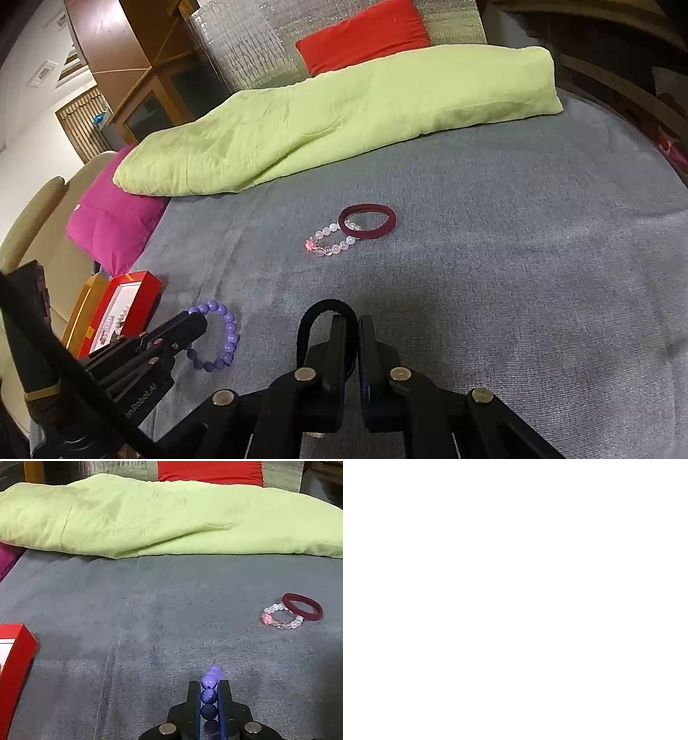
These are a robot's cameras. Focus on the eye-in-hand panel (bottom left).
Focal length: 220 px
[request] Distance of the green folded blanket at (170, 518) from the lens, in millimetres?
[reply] Approx. 342 millimetres.
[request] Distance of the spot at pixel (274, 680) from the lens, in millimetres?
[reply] Approx. 154 millimetres.
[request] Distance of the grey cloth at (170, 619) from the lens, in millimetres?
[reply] Approx. 227 millimetres.
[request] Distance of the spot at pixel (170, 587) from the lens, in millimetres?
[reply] Approx. 273 millimetres.
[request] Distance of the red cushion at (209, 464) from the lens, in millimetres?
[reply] Approx. 695 millimetres.
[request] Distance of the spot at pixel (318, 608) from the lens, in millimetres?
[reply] Approx. 213 millimetres.
